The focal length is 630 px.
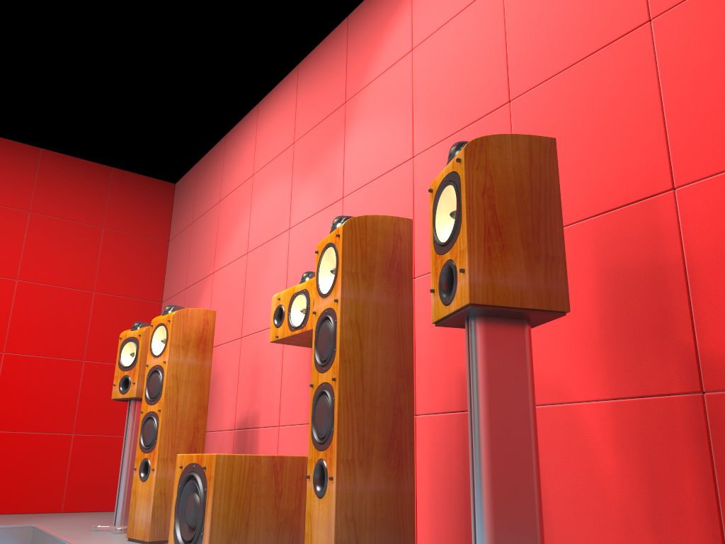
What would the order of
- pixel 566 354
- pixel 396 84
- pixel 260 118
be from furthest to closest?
pixel 260 118
pixel 396 84
pixel 566 354

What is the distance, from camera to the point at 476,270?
127cm

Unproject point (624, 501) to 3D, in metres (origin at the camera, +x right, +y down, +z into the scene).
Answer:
(0.63, 0.55, 1.52)

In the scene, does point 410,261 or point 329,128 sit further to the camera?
point 329,128

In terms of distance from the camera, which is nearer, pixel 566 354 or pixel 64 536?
pixel 566 354

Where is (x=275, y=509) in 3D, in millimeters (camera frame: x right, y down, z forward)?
(-291, 796, 2104)

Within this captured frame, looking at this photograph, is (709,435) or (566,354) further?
(566,354)

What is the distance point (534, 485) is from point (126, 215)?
14.0ft

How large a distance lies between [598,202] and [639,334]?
1.28 ft

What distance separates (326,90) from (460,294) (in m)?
2.19

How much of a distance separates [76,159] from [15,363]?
1548mm

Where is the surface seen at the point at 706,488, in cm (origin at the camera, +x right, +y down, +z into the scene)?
(75, 47, 137)

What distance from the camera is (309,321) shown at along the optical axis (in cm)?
246

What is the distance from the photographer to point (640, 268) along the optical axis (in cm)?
160

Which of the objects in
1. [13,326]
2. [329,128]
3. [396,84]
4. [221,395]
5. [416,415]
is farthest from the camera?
[13,326]

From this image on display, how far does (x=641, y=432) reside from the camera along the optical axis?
1513 millimetres

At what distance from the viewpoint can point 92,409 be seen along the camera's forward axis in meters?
4.37

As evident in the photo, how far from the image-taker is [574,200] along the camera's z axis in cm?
180

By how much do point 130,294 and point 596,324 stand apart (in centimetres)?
385

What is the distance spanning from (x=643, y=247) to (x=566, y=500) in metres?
0.69

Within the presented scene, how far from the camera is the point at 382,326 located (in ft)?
5.73

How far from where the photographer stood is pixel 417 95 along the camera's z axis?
254 cm

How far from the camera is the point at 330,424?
164cm
